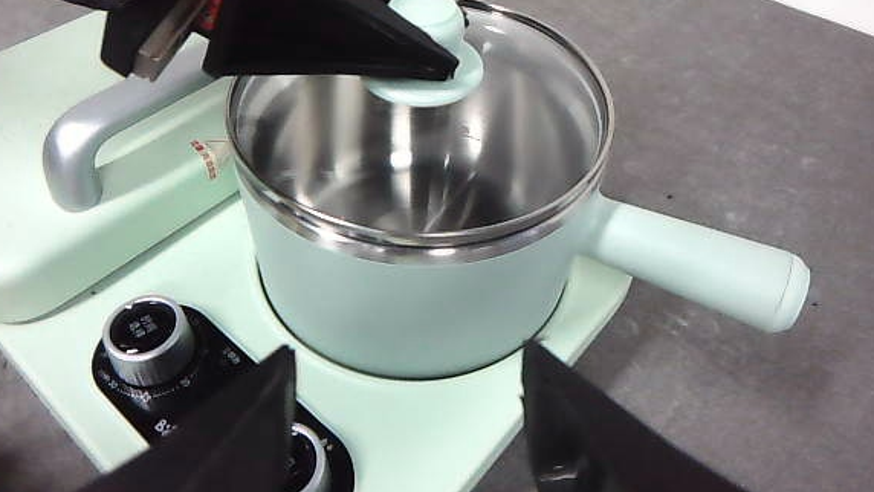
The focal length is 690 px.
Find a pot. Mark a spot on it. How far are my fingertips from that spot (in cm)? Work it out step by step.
Where the fingertips would meet: pixel (411, 366), depth ≈ 12.3 cm
Pot: pixel (410, 297), depth ≈ 25.0 cm
Ahead = object depth - fingertip depth = 25.0 - 12.3 = 12.7 cm
Right of the fingertips ≈ 0.0 cm
Down from the fingertips ≈ 0.5 cm
Straight-line distance = √(ahead² + right² + down²) = √(12.7² + 0.0² + 0.5²) = 12.7 cm
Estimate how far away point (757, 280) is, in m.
0.26
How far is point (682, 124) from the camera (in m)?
0.50
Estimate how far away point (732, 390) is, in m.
0.35
